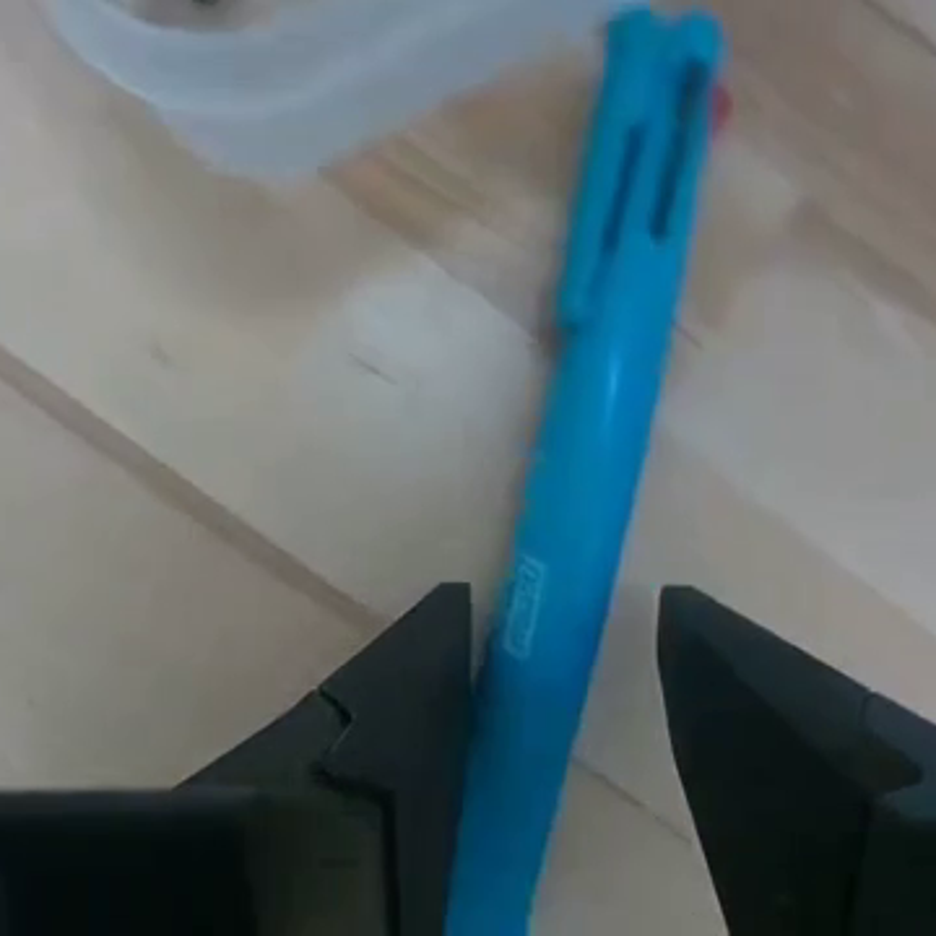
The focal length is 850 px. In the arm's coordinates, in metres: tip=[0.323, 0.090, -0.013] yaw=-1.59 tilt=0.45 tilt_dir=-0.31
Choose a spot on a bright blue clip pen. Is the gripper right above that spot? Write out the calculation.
Bright blue clip pen: at (653, 115)
Where the gripper would land: (567, 616)
Gap right in the picture ≈ 0.012 m
Gap up in the picture ≈ 0.067 m
Picture right, in the arm's axes = (cos(yaw), sin(yaw)) = (cos(-1.59), sin(-1.59)) = (-0.019, -1.000)
Picture up, in the arm's axes = (-sin(yaw), cos(yaw)) = (1.000, -0.019)
Move = gap right * picture right + gap up * picture up = 0.012 * (-0.019, -1.000) + 0.067 * (1.000, -0.019) = (0.067, -0.013) m
New position = tip + move = (0.323, 0.090) + (0.067, -0.013) = (0.390, 0.077) m
Distance to move = sqrt(0.067^2 + (-0.013)^2) = 0.068 m
Lined up (within 0.02 m)? 0.068 >= 0.02, so no
